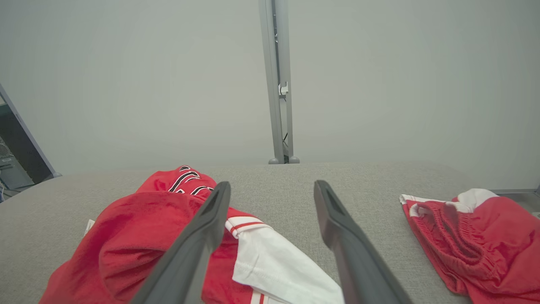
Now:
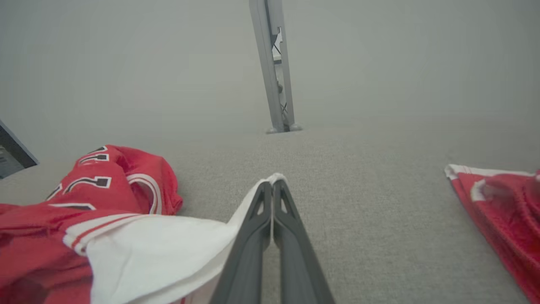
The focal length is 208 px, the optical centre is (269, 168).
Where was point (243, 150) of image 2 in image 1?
[257, 175]
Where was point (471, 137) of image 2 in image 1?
[422, 177]
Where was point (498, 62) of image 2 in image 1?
[456, 118]
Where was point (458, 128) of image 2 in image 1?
[414, 169]
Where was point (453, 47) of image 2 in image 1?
[420, 105]
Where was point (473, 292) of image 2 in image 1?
[405, 268]
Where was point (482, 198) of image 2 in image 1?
[416, 215]
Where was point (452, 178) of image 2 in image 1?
[403, 203]
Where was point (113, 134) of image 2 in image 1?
[132, 153]
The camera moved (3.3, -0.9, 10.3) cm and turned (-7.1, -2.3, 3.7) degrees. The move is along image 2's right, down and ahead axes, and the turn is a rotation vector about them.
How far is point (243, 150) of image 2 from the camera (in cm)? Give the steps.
Match in image 1: (257, 175)
Lens distortion: small
Without the rotation = (257, 175) rotated by (7.1, 2.3, -3.7) degrees = (265, 150)
Parallax in x = 265 - 243 = 22 px
Pixels from centre = 265 - 269 = -4 px
Depth = (focal length · move right - pixels from centre · move ahead) / parallax = (208 · 3.3 - (-4) · 10.3) / 22 = (686.4 - (-41.2)) / 22 = 727.6 / 22 = 33.1 cm
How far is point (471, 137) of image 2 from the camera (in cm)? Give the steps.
Match in image 1: (422, 177)
Lens distortion: too large to triangulate
Depth ≈ 26.2 cm
